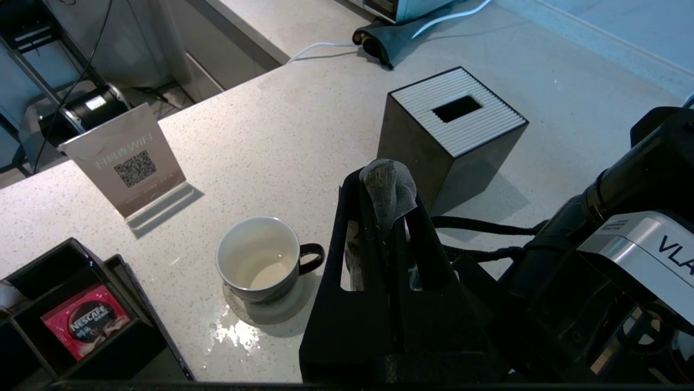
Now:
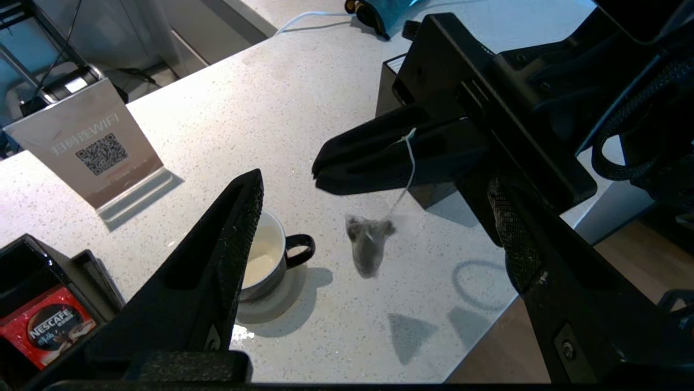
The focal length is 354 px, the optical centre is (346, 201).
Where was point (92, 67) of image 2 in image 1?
[111, 86]
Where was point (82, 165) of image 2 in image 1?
[118, 178]
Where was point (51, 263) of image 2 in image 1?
[91, 264]
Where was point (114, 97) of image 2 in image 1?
[151, 119]
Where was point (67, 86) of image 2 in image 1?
[87, 103]
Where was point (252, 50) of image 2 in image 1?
[267, 76]
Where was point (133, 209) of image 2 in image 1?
[157, 219]
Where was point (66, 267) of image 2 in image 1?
[103, 269]
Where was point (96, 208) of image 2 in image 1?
[125, 217]
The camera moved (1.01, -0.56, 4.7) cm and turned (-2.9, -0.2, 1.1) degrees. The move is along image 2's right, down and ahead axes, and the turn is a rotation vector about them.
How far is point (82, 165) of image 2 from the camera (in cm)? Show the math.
Same point in image 1: (118, 178)
Lens distortion: small
With the camera's turn undone = (118, 178) rotated by (2.9, 0.2, -1.1) degrees = (118, 164)
Parallax in x = 118 - 82 = 36 px
Pixels from centre = 118 - 346 = -228 px
Depth = (focal length × move right - pixels from centre × move ahead) / parallax = (354 × 1.01 - (-228) × 4.7) / 36 = (357.54 - (-1071.6)) / 36 = 1429.14 / 36 = 39.7 cm
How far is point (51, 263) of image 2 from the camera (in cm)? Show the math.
Same point in image 1: (91, 264)
Lens distortion: small
With the camera's turn undone = (91, 264) rotated by (2.9, 0.2, -1.1) degrees = (96, 250)
Parallax in x = 96 - 51 = 45 px
Pixels from centre = 96 - 346 = -250 px
Depth = (focal length × move right - pixels from centre × move ahead) / parallax = (354 × 1.01 - (-250) × 4.7) / 45 = (357.54 - (-1175)) / 45 = 1532.54 / 45 = 34.1 cm
